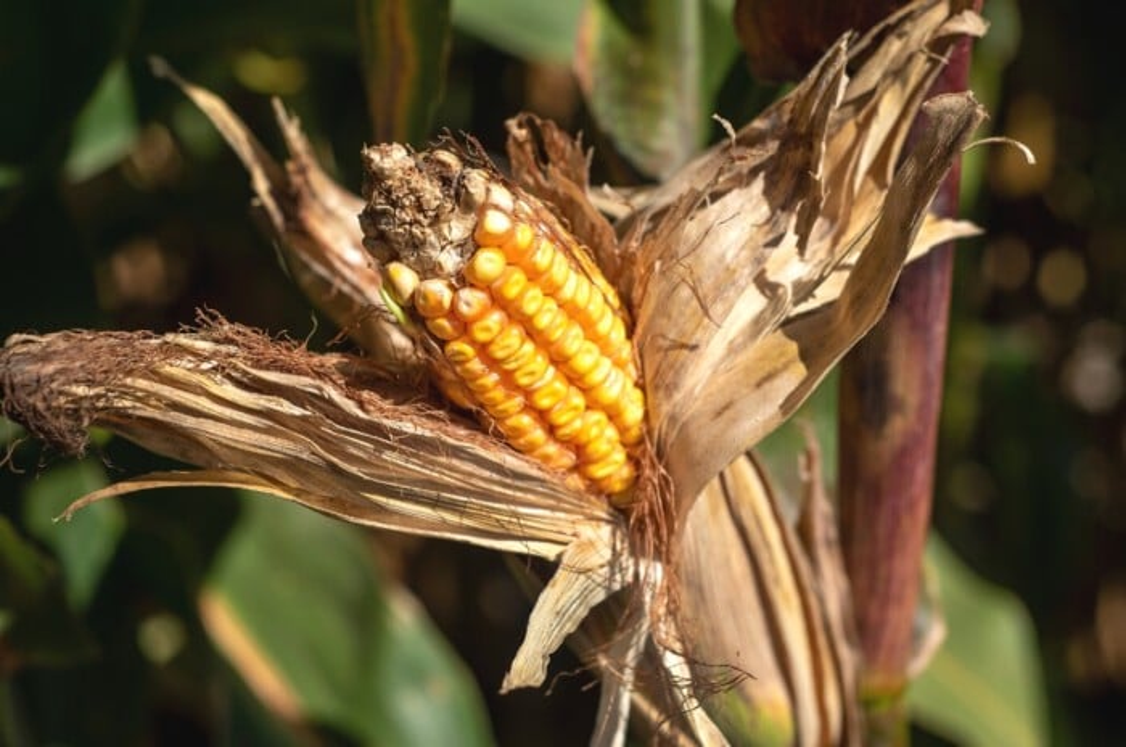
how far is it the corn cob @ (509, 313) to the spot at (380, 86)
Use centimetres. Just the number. 17.7
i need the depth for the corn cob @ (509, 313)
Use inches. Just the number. 20.6
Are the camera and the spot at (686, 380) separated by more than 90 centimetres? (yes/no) No.
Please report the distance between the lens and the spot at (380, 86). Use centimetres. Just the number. 67.2
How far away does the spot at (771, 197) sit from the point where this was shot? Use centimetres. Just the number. 57.5
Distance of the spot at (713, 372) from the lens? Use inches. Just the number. 22.3
